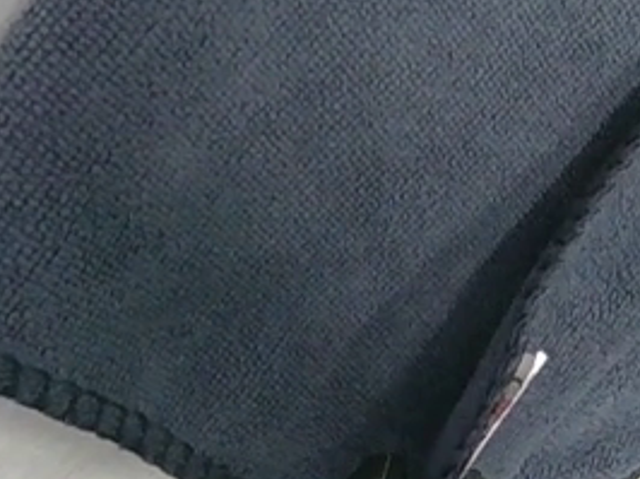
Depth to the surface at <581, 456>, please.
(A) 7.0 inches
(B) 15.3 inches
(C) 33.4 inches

(A) 7.0 inches

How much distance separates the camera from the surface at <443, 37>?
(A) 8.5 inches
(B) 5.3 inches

(B) 5.3 inches

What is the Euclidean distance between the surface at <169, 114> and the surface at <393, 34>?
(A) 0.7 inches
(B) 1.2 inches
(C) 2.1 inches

(B) 1.2 inches

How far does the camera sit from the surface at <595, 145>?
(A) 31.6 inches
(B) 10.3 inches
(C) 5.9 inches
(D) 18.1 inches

(C) 5.9 inches

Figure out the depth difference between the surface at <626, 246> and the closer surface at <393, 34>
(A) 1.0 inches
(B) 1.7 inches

(A) 1.0 inches

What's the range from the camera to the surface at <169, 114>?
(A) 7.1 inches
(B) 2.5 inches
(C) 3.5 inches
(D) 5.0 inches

(D) 5.0 inches

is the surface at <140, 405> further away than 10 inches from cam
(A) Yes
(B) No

(B) No

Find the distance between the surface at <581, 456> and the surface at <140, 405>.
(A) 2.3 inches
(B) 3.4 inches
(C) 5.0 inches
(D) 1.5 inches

(B) 3.4 inches

